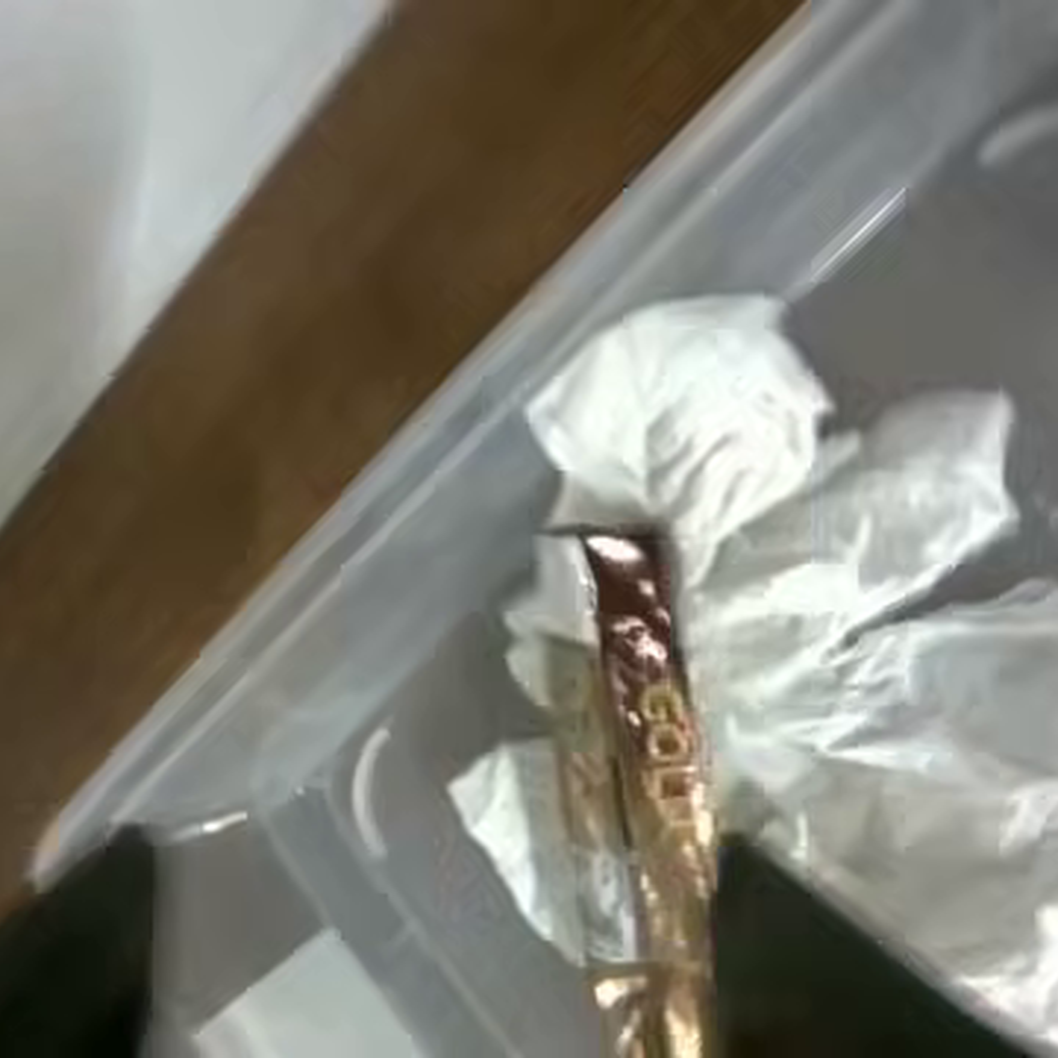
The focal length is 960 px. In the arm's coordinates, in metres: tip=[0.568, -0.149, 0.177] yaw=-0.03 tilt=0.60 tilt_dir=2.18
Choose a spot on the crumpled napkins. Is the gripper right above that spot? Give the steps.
Crumpled napkins: at (906, 733)
Where the gripper would land: (635, 711)
Error right in the image ~ 0.055 m
Error up in the image ~ -0.007 m
Image right, in the arm's axes = (cos(yaw), sin(yaw)) = (cos(-0.03), sin(-0.03)) = (1.000, -0.030)
Image up, in the arm's axes = (-sin(yaw), cos(yaw)) = (0.030, 1.000)
Move = error right * image right + error up * image up = 0.055 * (1.000, -0.030) + (-0.007) * (0.030, 1.000) = (0.055, -0.009) m
Target = tip + move = (0.568, -0.149) + (0.055, -0.009) = (0.623, -0.158) m
Distance to move = sqrt(0.055**2 + (-0.009)**2) = 0.056 m
Lined up (within 0.02 m)? 0.056 >= 0.02, so no
